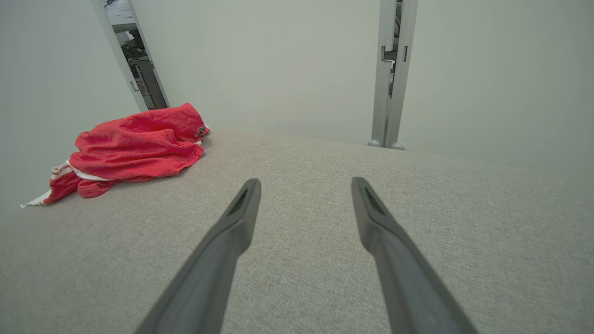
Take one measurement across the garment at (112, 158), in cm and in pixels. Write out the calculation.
True size ≈ 9.8 cm
Endpoints: (103, 123), (119, 182)
Size in the image = √((119 − 103)² + (182 − 123)²) = 61 px
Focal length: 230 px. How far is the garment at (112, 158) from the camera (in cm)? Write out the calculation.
Distance from the camera = focal length × true size / size in the image = 230 × 9.8 / 61 = 37.0 cm
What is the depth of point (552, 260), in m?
0.196
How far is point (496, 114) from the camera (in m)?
0.533
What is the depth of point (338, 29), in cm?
60.2
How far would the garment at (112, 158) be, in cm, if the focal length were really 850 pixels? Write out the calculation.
Distance from the camera = focal length × true size / size in the image = 850 × 9.8 / 61 = 136.6 cm
